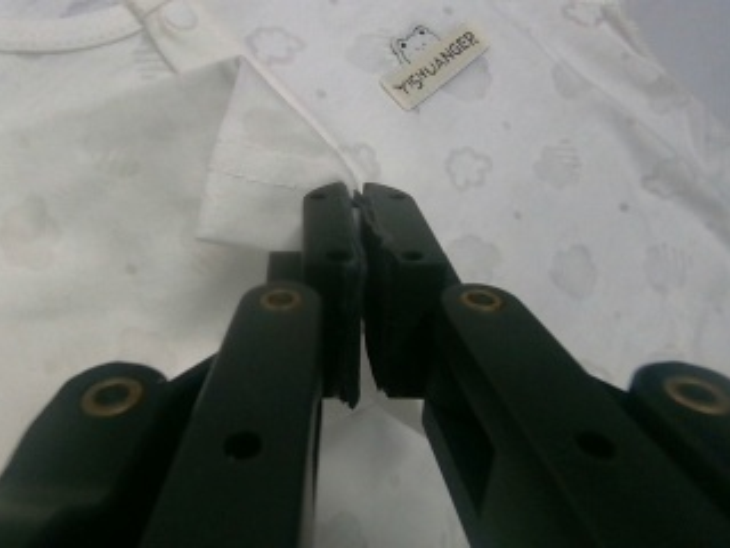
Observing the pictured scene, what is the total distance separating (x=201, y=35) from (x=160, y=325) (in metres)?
0.086

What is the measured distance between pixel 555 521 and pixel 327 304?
48 millimetres

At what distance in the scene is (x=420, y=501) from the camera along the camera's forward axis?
0.410 feet

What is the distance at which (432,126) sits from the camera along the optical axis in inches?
6.04

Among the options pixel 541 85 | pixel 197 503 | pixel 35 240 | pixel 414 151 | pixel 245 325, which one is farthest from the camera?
pixel 541 85

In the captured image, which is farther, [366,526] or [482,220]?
[482,220]

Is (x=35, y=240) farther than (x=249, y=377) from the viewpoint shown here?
Yes

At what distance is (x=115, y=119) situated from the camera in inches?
5.06

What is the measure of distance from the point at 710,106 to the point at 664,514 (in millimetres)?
193

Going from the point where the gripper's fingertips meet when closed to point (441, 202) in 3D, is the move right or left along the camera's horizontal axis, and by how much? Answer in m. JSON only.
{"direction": "right", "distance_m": 0.027}

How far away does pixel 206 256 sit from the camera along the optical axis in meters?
0.122

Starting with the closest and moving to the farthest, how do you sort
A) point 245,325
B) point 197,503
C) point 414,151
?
point 197,503 < point 245,325 < point 414,151

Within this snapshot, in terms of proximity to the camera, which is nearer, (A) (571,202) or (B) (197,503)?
(B) (197,503)

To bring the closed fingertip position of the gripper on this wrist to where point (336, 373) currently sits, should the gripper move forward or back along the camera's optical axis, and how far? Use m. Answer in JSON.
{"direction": "back", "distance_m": 0.019}

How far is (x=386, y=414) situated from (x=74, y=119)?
0.114 metres

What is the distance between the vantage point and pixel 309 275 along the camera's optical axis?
87mm

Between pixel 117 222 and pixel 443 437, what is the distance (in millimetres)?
94

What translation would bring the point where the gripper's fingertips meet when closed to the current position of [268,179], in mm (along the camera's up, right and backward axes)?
(19, -19, -12)

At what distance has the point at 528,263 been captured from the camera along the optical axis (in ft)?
0.499

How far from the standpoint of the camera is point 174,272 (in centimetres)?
12.1

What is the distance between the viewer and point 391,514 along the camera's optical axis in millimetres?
122

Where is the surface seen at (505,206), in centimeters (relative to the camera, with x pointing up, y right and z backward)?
(2.0, 4.2, -15.5)

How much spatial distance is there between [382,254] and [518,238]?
0.253 feet

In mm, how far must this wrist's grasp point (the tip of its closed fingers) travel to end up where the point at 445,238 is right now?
47

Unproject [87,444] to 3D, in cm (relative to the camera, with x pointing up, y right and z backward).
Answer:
(-1.9, -3.2, -5.3)

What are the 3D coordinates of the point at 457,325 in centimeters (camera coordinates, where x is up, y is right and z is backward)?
(-0.8, 1.4, -7.6)

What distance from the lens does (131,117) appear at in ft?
0.425
